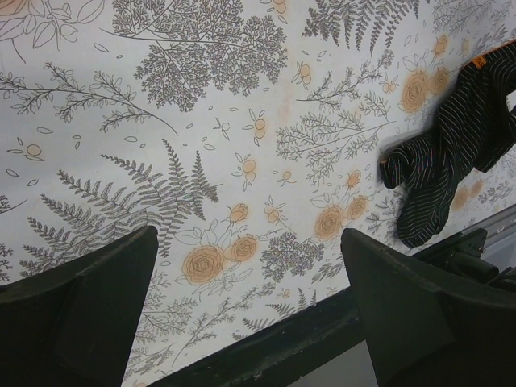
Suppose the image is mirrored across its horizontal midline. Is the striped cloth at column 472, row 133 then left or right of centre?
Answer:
Right.
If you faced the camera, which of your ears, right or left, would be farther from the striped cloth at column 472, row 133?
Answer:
Right.
